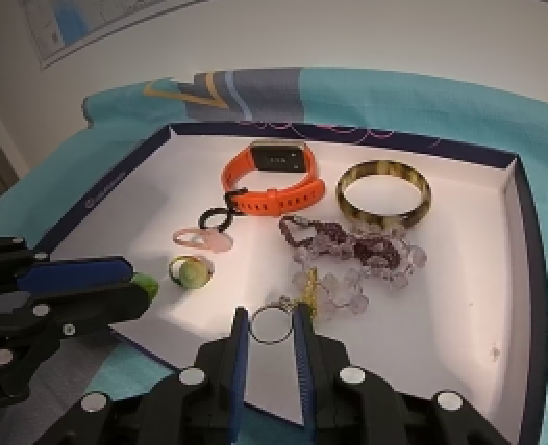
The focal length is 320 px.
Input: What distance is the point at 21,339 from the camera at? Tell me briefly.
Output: Depth: 0.079 m.
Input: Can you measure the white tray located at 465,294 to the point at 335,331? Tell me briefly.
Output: Somewhere around 0.070 m.
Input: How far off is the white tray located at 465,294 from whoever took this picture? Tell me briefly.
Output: 0.137 m or so.
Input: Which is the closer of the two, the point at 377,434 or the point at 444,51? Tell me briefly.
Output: The point at 377,434, I think.
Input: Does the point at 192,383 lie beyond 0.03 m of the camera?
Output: Yes.
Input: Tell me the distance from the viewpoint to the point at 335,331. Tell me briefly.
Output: The camera is 0.140 m from the point at 335,331.
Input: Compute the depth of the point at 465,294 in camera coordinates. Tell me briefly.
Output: Estimated at 0.137 m.
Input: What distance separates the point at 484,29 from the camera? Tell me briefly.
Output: It's about 0.186 m away.
